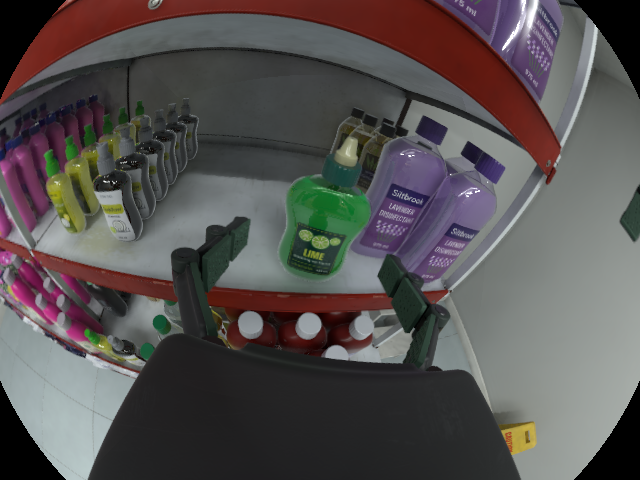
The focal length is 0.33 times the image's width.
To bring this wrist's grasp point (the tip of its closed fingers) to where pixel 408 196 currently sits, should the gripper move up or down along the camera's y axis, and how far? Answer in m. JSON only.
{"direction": "up", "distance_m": 0.072}

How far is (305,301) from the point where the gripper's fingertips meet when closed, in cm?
13.8

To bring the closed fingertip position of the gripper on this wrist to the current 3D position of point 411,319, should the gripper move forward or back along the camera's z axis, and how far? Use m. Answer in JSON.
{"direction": "back", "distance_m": 0.052}

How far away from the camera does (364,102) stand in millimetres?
532

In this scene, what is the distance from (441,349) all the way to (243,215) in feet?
6.273

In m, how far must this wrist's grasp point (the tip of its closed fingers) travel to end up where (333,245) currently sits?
0.077

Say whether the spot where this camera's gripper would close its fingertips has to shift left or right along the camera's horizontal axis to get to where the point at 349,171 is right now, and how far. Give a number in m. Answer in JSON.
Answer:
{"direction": "right", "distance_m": 0.029}

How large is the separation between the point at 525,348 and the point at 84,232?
2282 mm

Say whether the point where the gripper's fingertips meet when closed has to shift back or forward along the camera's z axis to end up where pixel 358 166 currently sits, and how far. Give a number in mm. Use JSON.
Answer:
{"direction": "forward", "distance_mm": 26}

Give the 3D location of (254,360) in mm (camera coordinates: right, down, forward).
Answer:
(-14, 26, 40)

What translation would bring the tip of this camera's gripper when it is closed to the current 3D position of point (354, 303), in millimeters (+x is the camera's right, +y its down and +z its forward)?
(55, 86, 140)

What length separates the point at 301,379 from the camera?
38mm

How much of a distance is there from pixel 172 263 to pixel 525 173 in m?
1.600

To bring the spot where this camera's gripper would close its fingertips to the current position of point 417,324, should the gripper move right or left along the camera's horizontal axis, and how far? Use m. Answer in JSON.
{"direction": "right", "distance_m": 0.067}

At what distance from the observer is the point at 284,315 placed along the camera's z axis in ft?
1.328

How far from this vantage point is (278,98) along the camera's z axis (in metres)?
0.498

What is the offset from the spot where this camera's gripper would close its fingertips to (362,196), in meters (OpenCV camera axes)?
(0.046, -0.056, 0.044)

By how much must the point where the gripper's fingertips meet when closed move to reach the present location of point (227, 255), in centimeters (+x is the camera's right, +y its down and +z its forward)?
(-5.8, -0.1, -4.2)

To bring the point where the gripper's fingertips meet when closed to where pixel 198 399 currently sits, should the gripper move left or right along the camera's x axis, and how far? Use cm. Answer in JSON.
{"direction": "left", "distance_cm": 2.0}

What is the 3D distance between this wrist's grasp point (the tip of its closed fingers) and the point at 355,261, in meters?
0.198
